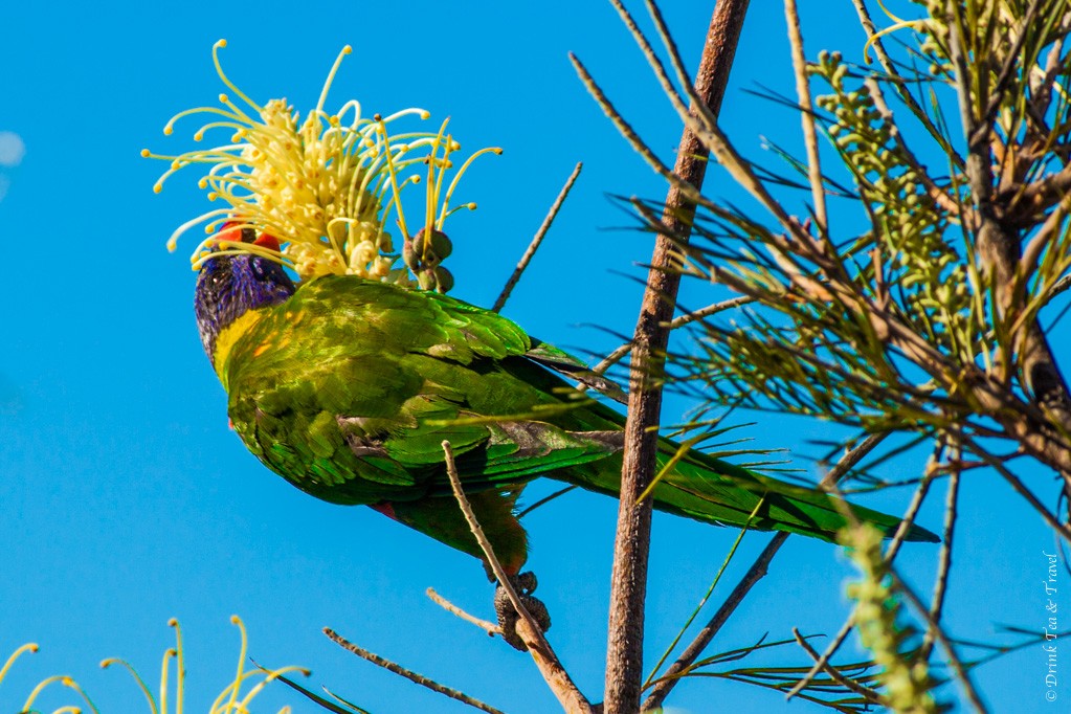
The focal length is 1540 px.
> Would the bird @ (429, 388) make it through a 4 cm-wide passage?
No
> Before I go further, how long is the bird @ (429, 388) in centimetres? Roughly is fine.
27 cm
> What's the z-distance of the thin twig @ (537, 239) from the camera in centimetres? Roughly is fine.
48 cm
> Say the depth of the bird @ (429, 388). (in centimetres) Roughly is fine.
54 cm
